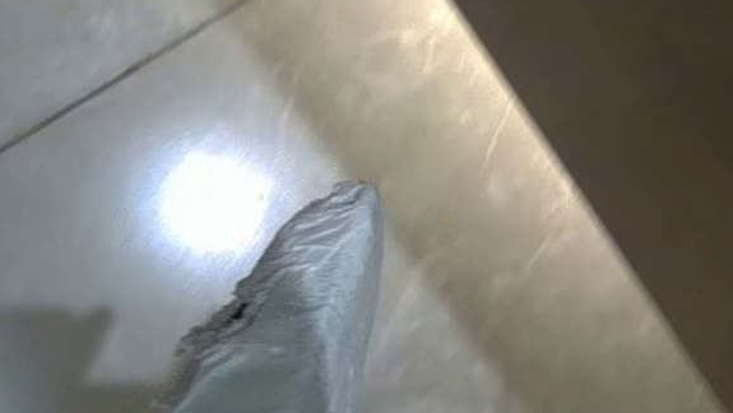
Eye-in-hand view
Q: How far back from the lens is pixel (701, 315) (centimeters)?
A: 48.0 centimeters
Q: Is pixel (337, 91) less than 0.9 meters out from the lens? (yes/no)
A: Yes
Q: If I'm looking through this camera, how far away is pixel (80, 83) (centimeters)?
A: 64.6 centimeters
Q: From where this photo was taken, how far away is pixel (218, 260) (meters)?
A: 0.660 meters
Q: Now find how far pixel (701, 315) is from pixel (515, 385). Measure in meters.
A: 0.261 meters
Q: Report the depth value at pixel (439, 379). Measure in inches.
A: 27.4 inches
